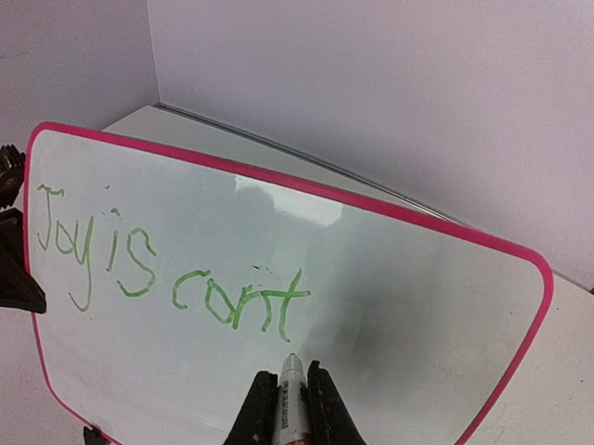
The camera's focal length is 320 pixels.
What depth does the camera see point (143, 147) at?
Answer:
Roughly 16.2cm
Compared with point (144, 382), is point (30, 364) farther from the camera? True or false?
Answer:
True
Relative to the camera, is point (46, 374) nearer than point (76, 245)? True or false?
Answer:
False
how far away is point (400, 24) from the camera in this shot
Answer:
Roughly 38.6cm
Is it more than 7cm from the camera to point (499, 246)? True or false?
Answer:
True
